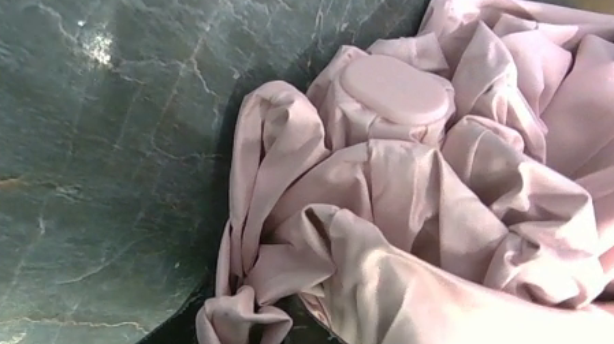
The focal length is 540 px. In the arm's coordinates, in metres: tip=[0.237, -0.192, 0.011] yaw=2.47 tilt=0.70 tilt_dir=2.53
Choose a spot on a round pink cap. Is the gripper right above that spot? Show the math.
Round pink cap: pixel (395, 92)
Going straight down, the gripper lands at: (227, 269)
Offset right in the image ≈ 0.035 m
Offset up in the image ≈ 0.054 m
Image right, in the arm's axes = (cos(yaw), sin(yaw)) = (cos(2.47), sin(2.47)) = (-0.783, 0.622)
Image up, in the arm's axes = (-sin(yaw), cos(yaw)) = (-0.622, -0.783)
Move = offset right × image right + offset up × image up = 0.035 × (-0.783, 0.622) + 0.054 × (-0.622, -0.783) = (-0.061, -0.021) m
New position = tip + move = (0.237, -0.192) + (-0.061, -0.021) = (0.176, -0.213) m
Distance to move = √((-0.061)² + (-0.021)²) = 0.065 m
Lined up (within 0.02 m)? 0.065 ≥ 0.02, so no
